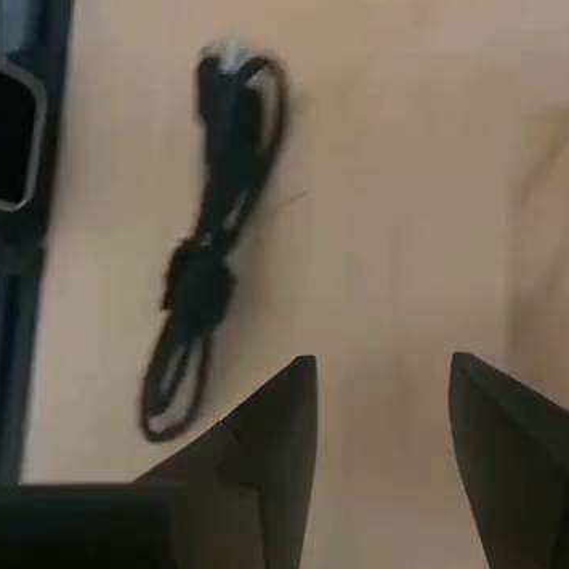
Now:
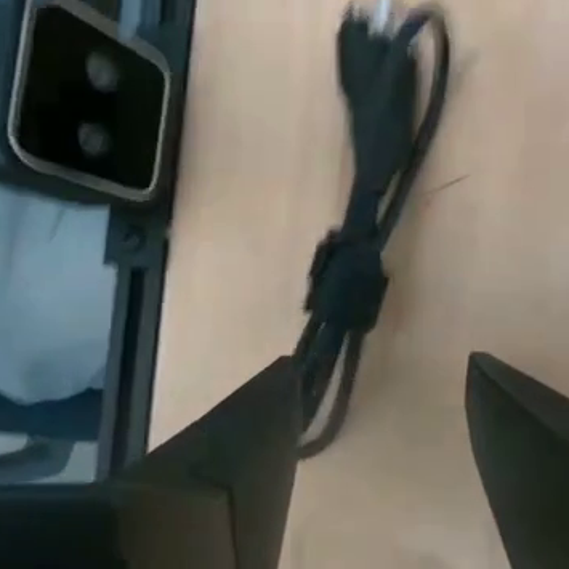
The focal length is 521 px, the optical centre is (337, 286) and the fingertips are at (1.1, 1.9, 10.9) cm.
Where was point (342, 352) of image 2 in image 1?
[197, 348]
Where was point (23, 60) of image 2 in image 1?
out of view
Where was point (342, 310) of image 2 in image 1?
[196, 309]
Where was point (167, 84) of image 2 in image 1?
[41, 106]
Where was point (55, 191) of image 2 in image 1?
out of view
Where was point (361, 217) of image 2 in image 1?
[210, 230]
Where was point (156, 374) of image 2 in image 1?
[32, 378]
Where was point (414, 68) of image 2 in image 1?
[258, 100]
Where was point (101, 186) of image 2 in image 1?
out of view
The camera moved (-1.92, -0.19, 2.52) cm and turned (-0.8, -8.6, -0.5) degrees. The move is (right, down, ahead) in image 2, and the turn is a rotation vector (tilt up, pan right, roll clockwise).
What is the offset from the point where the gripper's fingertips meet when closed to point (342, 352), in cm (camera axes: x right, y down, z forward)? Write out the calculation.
Match in image 1: (197, 348)
Lens distortion: small
Corrected for the turn = (197, 348) rotated by (0.8, 8.6, 0.5) degrees = (278, 338)
Disparity in x = 278 - 342 = -64 px
Pixels from centre = 278 - 337 = -59 px
Depth = (focal length × move right - pixels from centre × move ahead) / disparity = (521 × (-1.92) - (-59) × 2.52) / (-64) = (-1000.32 - (-148.68)) / (-64) = -851.64 / (-64) = 13.3 cm
Right of the camera = (x - centre x) × depth / focal length = (342 - 337) × 13.3 / 521 = 0.1 cm
Down from the camera = (y - centre y) × depth / focal length = (352 - 286) × 13.3 / 521 = 1.7 cm
Offset = (right, down, depth) - fingertips = (0.1, 1.7, 13.3) - (1.1, 1.9, 10.9) = (-1.0, -0.2, 2.4) cm
Between the fingers? no
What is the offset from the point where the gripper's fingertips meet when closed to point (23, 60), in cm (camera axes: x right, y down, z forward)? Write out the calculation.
Match in image 1: out of view, so can't triangulate
Estimated depth ≈ 12.3 cm
Right of the camera = (x - centre x) × depth / focal length = (23 - 337) × 12.3 / 521 = -7.4 cm
Down from the camera = (y - centre y) × depth / focal length = (60 - 286) × 12.3 / 521 = -5.3 cm
Offset = (right, down, depth) - fingertips = (-7.4, -5.3, 12.3) - (1.1, 1.9, 10.9) = (-8.5, -7.2, 1.4) cm
Between the fingers? no
